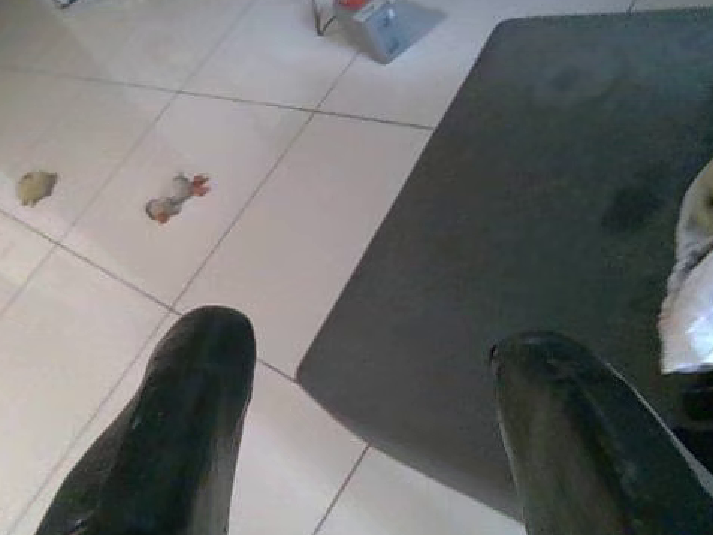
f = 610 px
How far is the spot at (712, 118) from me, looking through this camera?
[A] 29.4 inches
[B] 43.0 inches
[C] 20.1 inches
[C]
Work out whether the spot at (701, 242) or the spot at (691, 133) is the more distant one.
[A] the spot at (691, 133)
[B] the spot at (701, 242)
[A]
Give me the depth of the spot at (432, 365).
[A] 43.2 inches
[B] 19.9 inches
[B]
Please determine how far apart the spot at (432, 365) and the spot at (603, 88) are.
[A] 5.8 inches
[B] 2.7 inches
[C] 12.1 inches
[C]
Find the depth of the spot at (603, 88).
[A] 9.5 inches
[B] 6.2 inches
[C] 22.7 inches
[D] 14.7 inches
[C]
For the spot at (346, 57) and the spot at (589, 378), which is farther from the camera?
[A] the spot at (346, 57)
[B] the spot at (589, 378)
[A]
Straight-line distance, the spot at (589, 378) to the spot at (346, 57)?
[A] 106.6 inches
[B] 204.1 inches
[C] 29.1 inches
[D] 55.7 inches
[D]
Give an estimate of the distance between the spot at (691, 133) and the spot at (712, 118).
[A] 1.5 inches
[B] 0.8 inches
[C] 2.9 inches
[B]
